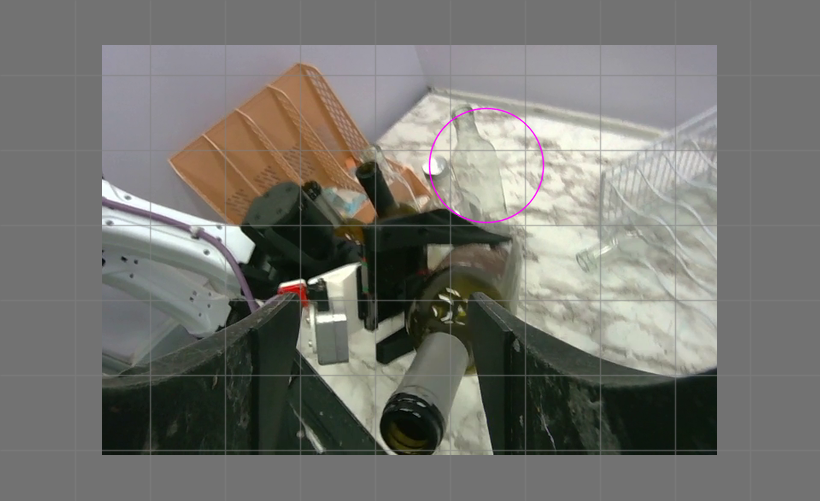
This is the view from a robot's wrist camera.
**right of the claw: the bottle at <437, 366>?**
yes

